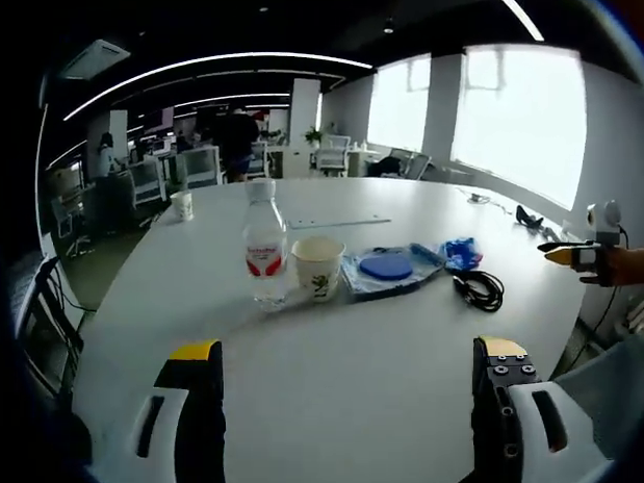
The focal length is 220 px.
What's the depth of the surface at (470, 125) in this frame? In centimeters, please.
199 cm
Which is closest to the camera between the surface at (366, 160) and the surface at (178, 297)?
The surface at (178, 297)
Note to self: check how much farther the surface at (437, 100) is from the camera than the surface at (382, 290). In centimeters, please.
202 cm
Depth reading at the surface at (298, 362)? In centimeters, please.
23 cm
